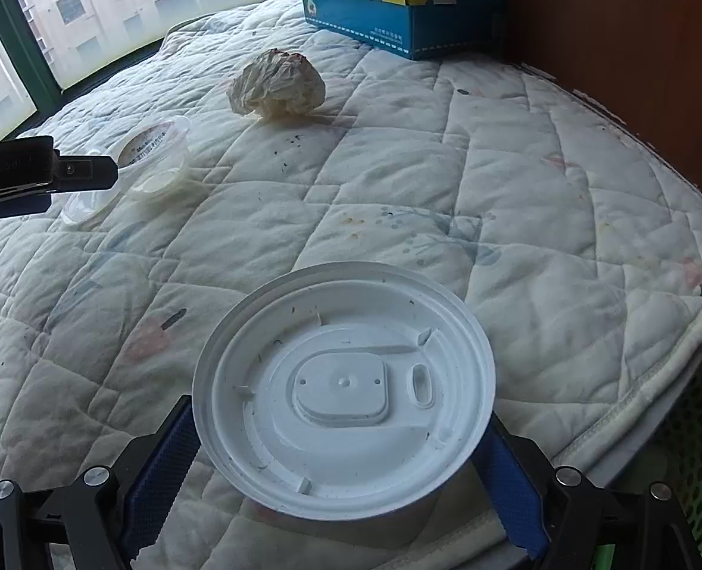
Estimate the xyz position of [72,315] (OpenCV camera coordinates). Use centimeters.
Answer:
(-16.2, 1.6, 16.9)

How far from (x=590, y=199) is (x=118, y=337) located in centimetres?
26.5

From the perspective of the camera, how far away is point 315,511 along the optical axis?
8.1cm

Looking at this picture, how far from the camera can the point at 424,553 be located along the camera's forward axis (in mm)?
95

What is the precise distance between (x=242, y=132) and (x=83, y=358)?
18.8 cm

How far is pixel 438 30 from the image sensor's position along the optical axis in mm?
270

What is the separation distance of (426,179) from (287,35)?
34.5 centimetres

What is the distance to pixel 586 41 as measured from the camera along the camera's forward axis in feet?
0.683

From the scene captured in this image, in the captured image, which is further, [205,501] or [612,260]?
[612,260]

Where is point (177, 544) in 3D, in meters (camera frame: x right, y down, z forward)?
(-0.063, 0.095, 0.099)

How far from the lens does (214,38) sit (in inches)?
17.30

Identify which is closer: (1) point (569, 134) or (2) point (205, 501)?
(2) point (205, 501)

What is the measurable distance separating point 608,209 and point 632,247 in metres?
0.028

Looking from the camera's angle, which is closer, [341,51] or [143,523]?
[143,523]

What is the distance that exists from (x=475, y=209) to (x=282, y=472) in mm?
148

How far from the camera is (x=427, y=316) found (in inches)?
4.60

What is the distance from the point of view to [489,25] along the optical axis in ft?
0.929

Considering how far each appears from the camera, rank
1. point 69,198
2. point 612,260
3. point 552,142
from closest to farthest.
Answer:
point 612,260, point 552,142, point 69,198

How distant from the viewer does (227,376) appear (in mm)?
110

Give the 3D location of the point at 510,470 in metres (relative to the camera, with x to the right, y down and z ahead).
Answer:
(0.041, 0.046, 0.077)

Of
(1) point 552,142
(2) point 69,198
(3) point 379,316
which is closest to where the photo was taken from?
(3) point 379,316

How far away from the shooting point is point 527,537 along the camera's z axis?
0.061 meters

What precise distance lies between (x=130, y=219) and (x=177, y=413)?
0.561 ft
